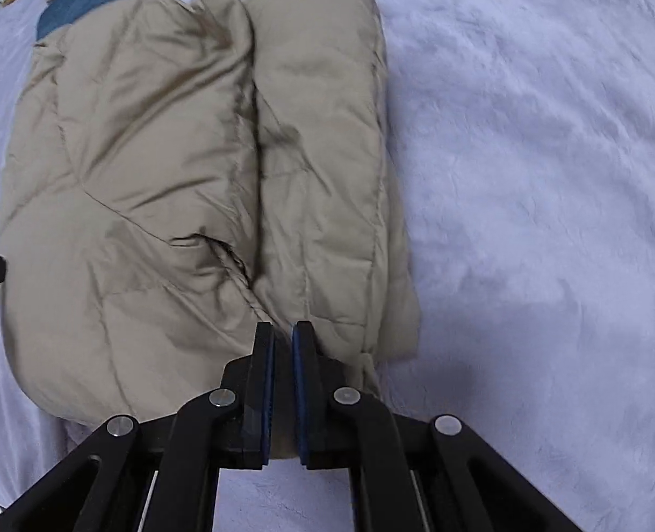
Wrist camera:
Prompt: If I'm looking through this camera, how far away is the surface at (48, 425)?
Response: 19.6 cm

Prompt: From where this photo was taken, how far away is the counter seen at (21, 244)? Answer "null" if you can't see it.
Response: null

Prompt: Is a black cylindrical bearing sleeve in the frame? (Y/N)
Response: N

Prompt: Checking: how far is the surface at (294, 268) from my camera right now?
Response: 10.9 cm

